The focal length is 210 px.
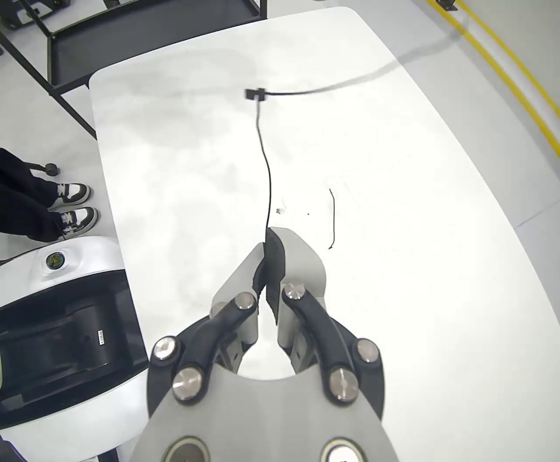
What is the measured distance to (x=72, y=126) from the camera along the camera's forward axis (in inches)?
39.75

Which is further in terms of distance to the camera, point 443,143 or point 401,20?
point 401,20

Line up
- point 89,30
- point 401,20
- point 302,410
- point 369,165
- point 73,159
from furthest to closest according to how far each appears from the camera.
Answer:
1. point 401,20
2. point 73,159
3. point 89,30
4. point 369,165
5. point 302,410

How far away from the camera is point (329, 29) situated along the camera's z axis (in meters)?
0.437

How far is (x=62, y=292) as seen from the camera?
512 mm

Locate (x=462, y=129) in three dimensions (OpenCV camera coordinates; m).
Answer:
(1.007, -0.523, 1.063)

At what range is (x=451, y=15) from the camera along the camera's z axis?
4.133ft

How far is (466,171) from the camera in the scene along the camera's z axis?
35.0cm

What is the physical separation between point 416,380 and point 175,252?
36.9 cm

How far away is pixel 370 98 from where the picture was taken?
387 millimetres

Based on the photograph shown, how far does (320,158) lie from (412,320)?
0.277 meters

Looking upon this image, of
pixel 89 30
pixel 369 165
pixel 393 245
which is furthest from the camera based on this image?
pixel 89 30

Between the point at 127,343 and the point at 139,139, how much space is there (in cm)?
54.7

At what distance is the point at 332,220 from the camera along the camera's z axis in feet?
1.062

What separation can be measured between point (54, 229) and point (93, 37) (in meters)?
0.741

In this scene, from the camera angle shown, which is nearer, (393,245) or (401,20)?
(393,245)

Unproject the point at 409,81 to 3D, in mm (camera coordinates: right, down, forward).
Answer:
(270, -290, 400)

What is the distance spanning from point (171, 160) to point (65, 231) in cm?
87.0

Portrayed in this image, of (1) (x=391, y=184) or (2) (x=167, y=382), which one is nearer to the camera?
(2) (x=167, y=382)

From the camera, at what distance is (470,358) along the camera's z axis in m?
0.273

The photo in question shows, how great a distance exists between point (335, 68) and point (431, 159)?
0.831 feet

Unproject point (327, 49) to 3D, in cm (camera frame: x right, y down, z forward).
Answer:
(11.0, -36.9, 41.9)

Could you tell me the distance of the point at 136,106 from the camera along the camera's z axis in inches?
14.29
